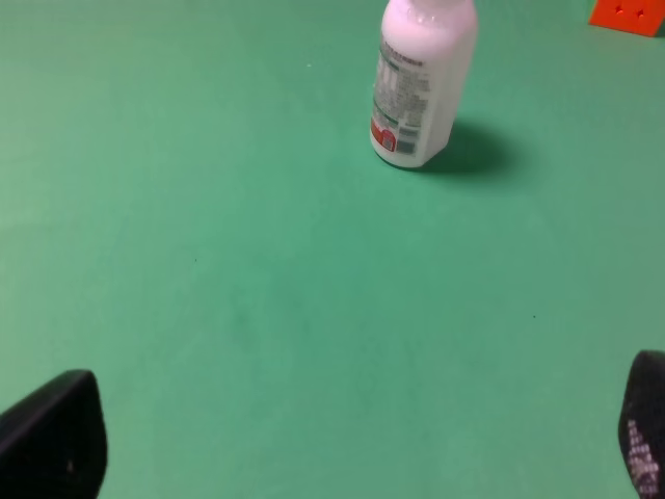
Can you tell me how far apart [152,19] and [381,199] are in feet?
0.822

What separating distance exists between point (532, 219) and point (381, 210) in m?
0.102

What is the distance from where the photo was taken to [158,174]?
43.1cm

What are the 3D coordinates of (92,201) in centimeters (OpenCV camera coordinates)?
(-16.1, -3.4, 41.7)

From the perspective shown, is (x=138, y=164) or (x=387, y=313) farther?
(x=138, y=164)

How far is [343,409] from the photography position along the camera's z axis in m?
0.349

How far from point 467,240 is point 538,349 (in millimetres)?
83

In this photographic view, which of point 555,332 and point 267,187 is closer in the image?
point 555,332

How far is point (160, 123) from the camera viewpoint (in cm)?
45.6

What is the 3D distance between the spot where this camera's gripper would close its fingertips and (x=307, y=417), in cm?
23.1

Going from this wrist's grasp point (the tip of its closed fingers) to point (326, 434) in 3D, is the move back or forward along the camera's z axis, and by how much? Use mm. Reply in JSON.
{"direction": "forward", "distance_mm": 218}

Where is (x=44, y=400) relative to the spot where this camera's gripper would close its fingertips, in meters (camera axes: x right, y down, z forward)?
(-0.053, -0.005, -0.016)

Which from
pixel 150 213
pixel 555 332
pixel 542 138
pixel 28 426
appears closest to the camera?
pixel 28 426

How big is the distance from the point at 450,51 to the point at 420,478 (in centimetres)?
23.5

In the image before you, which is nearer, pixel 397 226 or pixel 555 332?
pixel 555 332

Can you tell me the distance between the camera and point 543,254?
0.413m

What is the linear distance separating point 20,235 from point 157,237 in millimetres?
84

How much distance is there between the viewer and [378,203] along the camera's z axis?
0.426 meters

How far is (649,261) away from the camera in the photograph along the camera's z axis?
41.4 centimetres

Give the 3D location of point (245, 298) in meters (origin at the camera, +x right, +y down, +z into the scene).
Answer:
(-0.056, 0.028, 0.382)

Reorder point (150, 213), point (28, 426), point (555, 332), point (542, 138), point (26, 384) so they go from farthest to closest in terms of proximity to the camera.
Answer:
point (542, 138), point (150, 213), point (555, 332), point (26, 384), point (28, 426)

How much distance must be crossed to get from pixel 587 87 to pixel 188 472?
1.314 feet

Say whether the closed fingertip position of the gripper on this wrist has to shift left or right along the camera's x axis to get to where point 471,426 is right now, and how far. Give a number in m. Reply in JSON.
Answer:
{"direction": "right", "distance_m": 0.070}

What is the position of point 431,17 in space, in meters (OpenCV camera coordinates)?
(0.051, -0.130, 0.348)

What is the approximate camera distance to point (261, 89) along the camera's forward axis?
1.568ft

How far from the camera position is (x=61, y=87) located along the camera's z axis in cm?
46.9

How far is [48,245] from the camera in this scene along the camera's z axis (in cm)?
39.7
